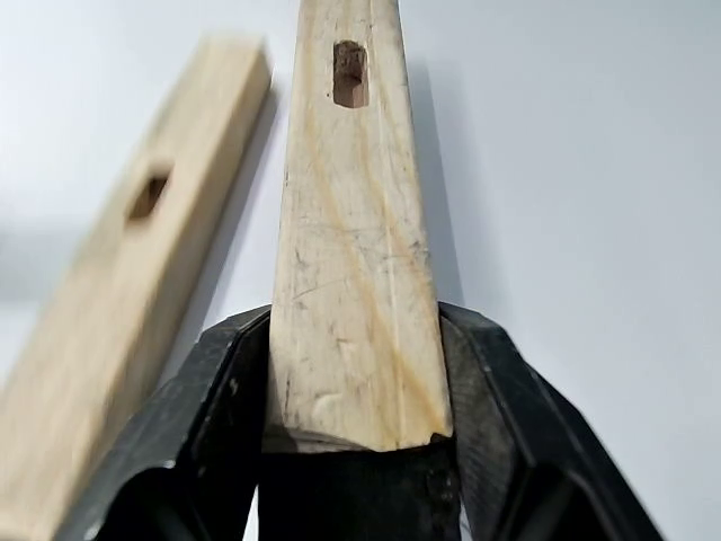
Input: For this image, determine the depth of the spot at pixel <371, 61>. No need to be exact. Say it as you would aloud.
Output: One hundred nineteen millimetres
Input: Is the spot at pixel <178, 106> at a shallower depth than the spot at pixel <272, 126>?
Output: Yes
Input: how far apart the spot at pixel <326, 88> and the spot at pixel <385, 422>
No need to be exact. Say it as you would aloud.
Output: One hundred five millimetres
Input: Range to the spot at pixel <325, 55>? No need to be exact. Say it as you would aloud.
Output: One hundred twenty-one millimetres
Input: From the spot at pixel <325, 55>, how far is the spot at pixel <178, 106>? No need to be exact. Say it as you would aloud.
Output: Seventy-seven millimetres
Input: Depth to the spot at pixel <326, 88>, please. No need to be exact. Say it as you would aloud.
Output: One hundred fourteen millimetres
